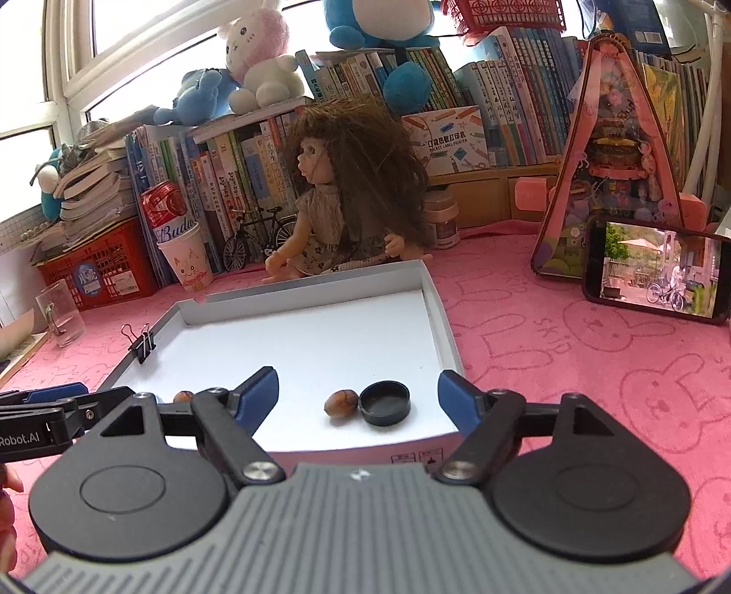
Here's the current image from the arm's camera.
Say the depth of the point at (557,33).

36.9 centimetres

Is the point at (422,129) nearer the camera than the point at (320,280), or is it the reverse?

the point at (320,280)

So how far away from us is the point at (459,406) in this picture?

10.8 centimetres

